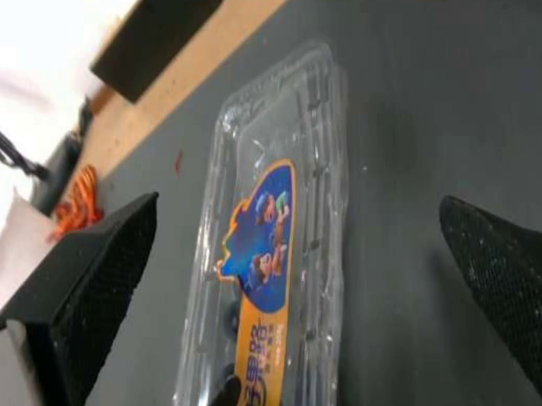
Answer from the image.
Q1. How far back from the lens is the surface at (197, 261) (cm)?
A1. About 28.3 cm

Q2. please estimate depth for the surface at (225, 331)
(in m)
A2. About 0.234 m

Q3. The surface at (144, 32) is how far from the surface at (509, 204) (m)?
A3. About 0.474 m

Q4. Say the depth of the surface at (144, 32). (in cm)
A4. About 47.8 cm

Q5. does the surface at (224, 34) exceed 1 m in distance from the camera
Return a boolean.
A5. False

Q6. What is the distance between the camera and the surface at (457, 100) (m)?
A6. About 0.180 m

